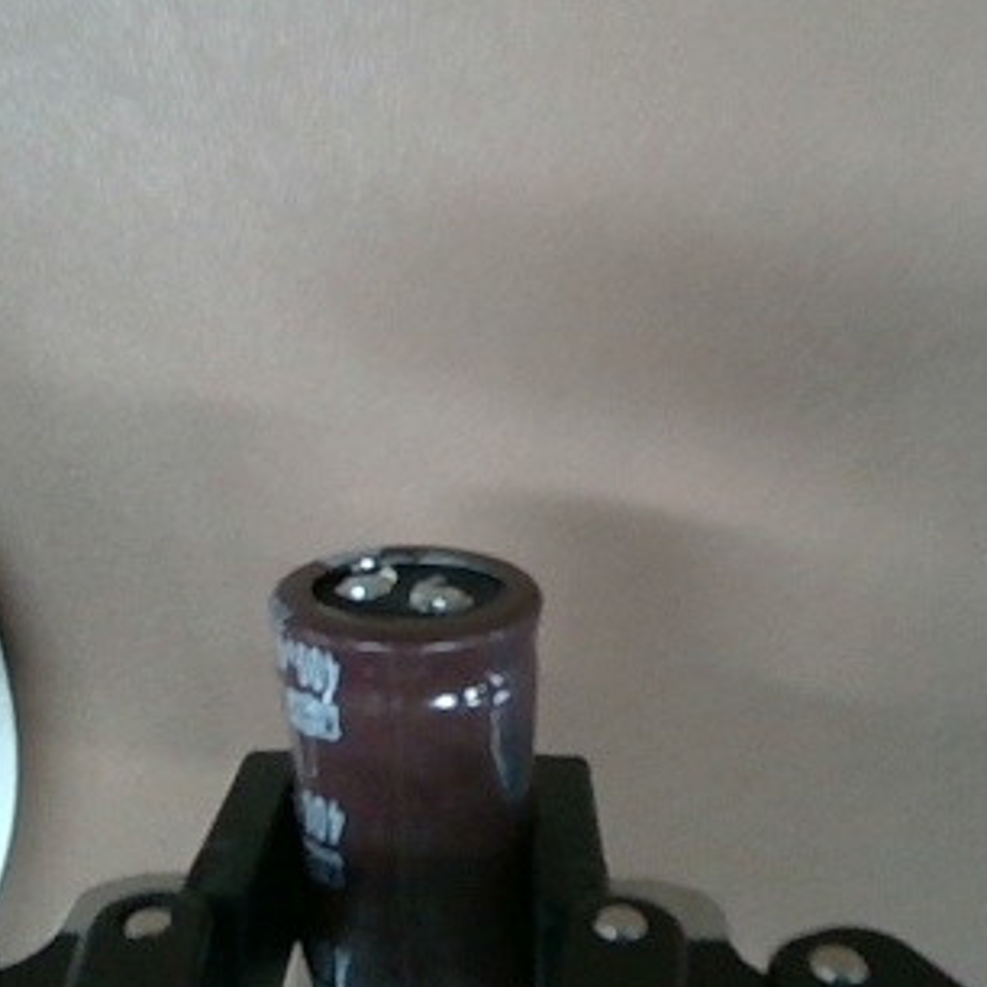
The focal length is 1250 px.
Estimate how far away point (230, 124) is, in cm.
19.8
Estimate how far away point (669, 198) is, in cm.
19.5
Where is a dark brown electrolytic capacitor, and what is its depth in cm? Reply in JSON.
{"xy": [404, 737], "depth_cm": 12.6}
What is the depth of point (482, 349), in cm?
20.1
